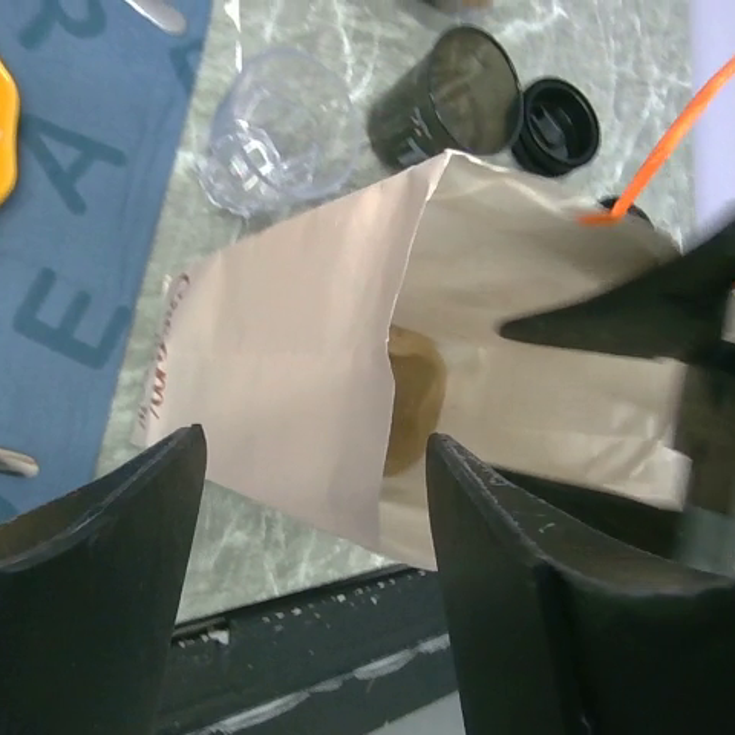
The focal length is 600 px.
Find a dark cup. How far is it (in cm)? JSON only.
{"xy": [460, 100], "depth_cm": 46.6}
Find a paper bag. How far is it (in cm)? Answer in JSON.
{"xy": [307, 352], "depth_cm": 20.1}
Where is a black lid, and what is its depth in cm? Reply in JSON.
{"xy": [556, 144], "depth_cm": 56.2}
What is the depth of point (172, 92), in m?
0.389
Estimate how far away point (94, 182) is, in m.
0.364
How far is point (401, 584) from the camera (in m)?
0.492
